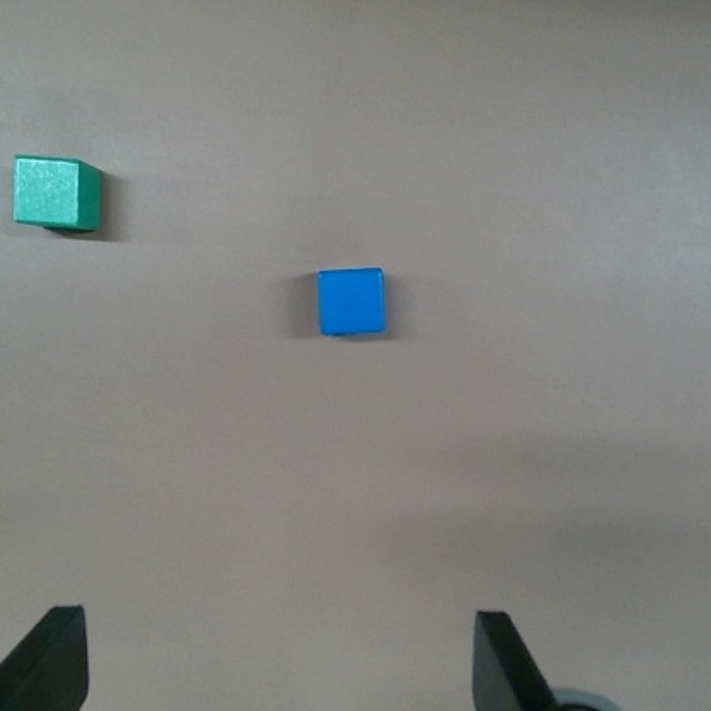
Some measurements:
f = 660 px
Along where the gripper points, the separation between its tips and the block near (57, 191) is 34.8cm.
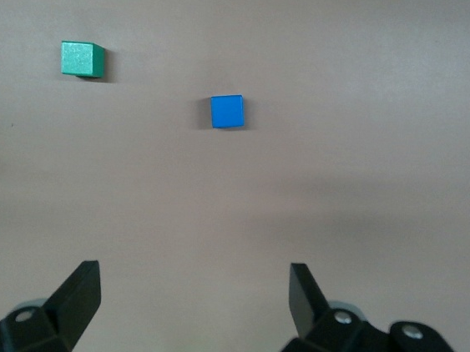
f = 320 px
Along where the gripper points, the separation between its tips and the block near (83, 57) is 34.7cm.
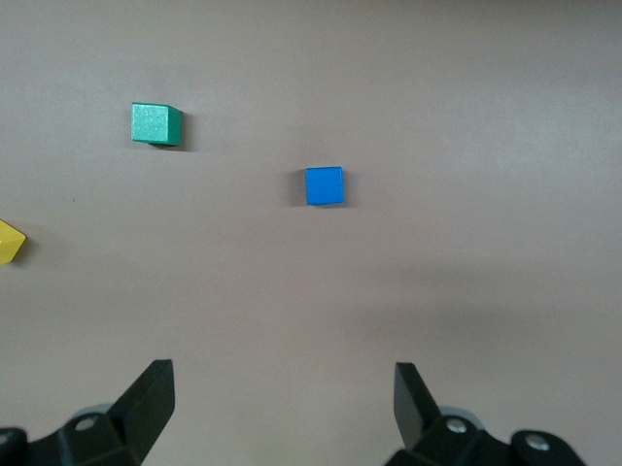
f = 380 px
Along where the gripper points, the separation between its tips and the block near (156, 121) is 34.7cm.
